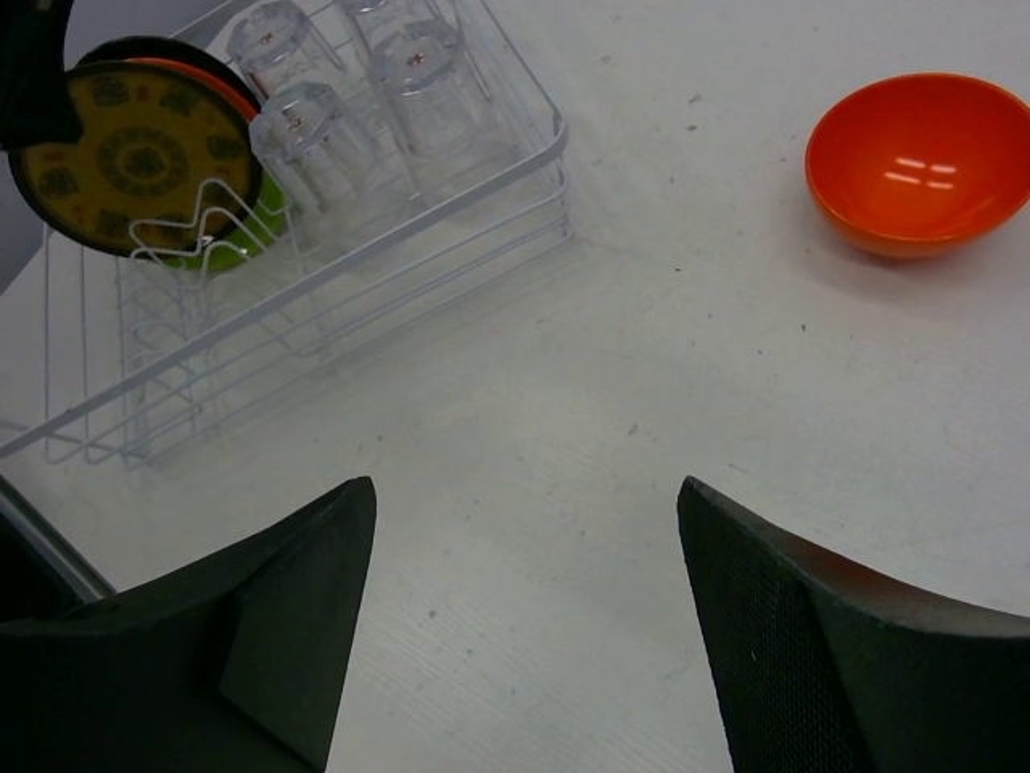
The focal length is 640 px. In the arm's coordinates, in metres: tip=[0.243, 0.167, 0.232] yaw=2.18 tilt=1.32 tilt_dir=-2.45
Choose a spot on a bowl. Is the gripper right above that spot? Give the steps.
Bowl: pixel (918, 161)
Going straight down, the gripper lands at: (648, 591)
Gap right in the picture ≈ 0.177 m
Gap up in the picture ≈ 0.226 m
Picture right, in the arm's axes = (cos(yaw), sin(yaw)) = (cos(2.18), sin(2.18)) = (-0.572, 0.820)
Picture up, in the arm's axes = (-sin(yaw), cos(yaw)) = (-0.820, -0.572)
Move = gap right · picture right + gap up · picture up = 0.177 · (-0.572, 0.820) + 0.226 · (-0.820, -0.572) = (-0.287, 0.016) m
Target = tip + move = (0.243, 0.167) + (-0.287, 0.016) = (-0.044, 0.183) m
Distance to move = √((-0.287)² + 0.016²) = 0.287 m
Lined up (within 0.02 m)? 0.287 ≥ 0.02, so no
